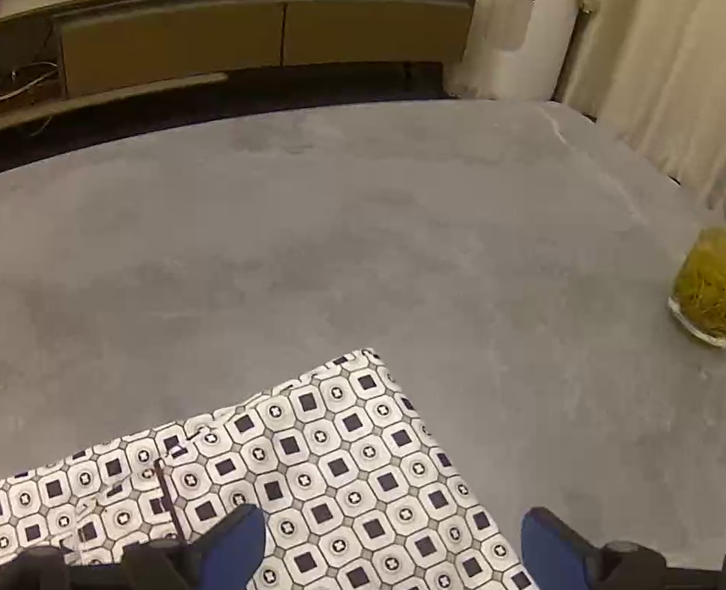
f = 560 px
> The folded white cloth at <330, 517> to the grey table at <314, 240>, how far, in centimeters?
About 19 cm apart.
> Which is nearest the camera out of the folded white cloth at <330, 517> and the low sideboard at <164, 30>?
The folded white cloth is nearer.
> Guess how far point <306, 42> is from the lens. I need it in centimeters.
That's 139 cm.
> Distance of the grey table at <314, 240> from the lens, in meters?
That's 0.35 m.
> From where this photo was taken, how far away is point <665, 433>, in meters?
Close to 0.26 m.
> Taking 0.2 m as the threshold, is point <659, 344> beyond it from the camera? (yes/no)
Yes.
